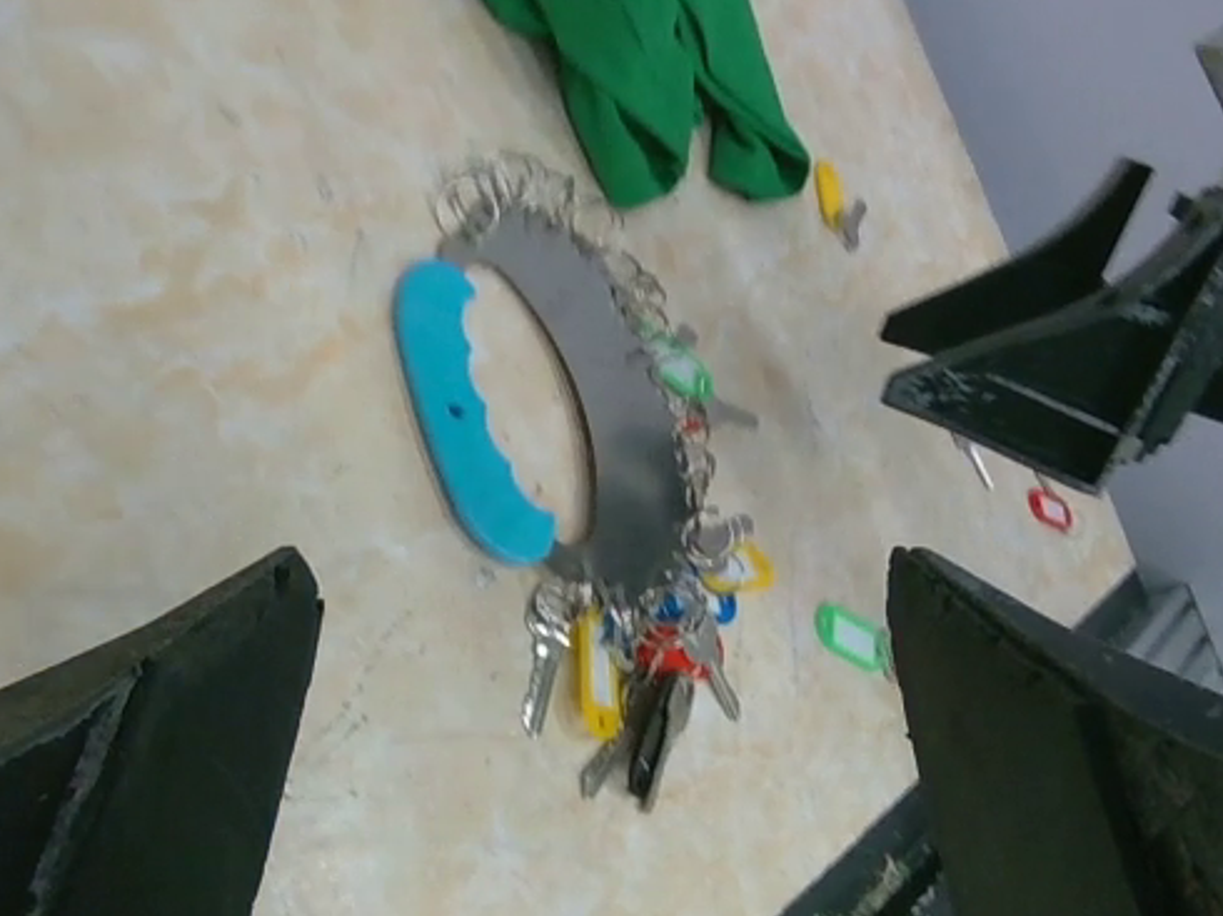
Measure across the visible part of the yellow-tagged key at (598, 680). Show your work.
Actual size ≈ 4.6 cm
Opposite edges: (592, 610), (604, 739)
Apparent size = √((604 - 592)² + (739 - 610)²) = 130 px
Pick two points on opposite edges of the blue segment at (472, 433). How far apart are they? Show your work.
Actual size ≈ 11.3 cm
Opposite edges: (414, 268), (519, 564)
Apparent size = √((519 - 414)² + (564 - 268)²) = 314 px
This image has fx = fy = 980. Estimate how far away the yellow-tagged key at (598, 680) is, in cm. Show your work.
Distance = focal length × actual size / apparent size = 980 × 4.6 / 130 = 34.7 cm
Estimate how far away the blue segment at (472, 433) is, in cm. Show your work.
Distance = focal length × actual size / apparent size = 980 × 11.3 / 314 = 35.3 cm
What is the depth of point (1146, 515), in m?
0.812
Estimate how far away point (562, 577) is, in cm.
35.8
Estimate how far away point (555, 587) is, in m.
0.354
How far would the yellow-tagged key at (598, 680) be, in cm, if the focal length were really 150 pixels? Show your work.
Distance = focal length × actual size / apparent size = 150 × 4.6 / 130 = 5.3 cm
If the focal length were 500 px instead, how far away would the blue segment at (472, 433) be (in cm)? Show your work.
Distance = focal length × actual size / apparent size = 500 × 11.3 / 314 = 18.0 cm
